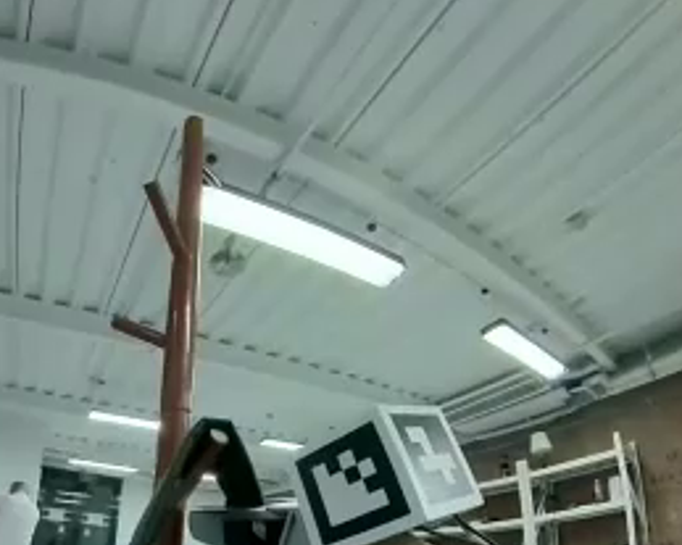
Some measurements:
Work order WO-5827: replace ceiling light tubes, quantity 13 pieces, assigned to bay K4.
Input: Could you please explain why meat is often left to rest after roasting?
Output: Resting lets the juices settle back through the meat, so less is lost when it is carved.
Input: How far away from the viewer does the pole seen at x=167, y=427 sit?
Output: 0.32 metres.
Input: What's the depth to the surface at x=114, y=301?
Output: 2.65 metres.
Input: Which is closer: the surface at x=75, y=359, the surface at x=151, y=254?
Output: The surface at x=151, y=254.
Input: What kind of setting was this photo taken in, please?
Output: Indoors, in a workshop-like room
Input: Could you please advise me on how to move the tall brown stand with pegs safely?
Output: Hold it upright by its main stem rather than by a peg, and keep it steady so it doesn't tip.
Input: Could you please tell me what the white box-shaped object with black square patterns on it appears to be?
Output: It appears to be a cube with fiducial markers, the kind used for visual tracking.
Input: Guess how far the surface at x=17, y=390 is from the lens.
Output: 3.25 metres.
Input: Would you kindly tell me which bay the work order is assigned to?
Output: The work order is assigned to bay K4.
